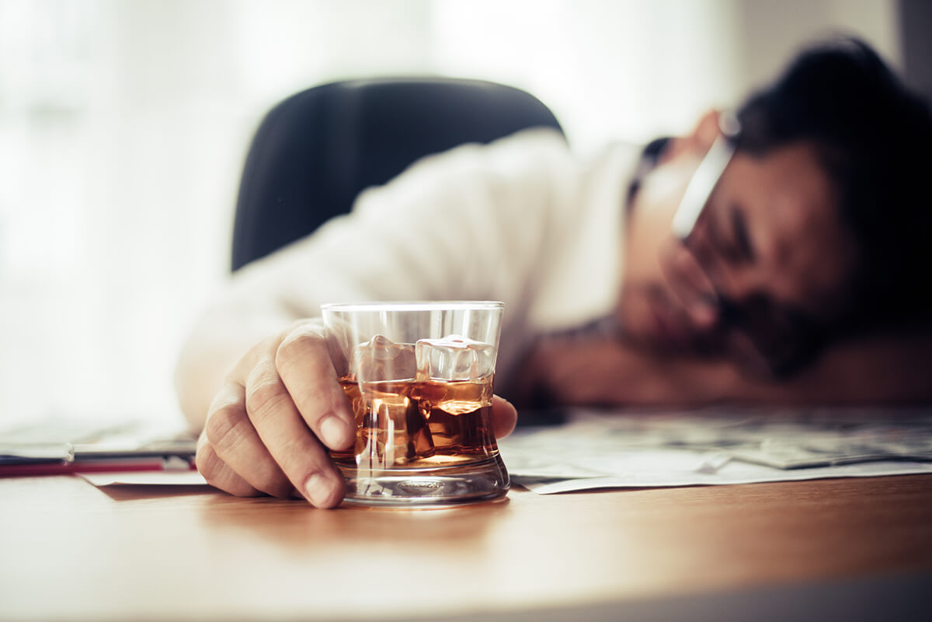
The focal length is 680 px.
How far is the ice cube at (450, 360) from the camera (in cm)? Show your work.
Edge pixels: (415, 357), (495, 357)
Real span: about 4.3 cm
Apparent span = 495 - 415 = 80 px
Distance from the camera = focal length * real span / apparent span = 680 * 4.3 / 80 = 36.5 cm
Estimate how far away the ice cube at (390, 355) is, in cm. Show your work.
Edge pixels: (357, 358), (416, 358)
Real span: about 3.2 cm
Apparent span = 416 - 357 = 59 px
Distance from the camera = focal length * real span / apparent span = 680 * 3.2 / 59 = 36.9 cm
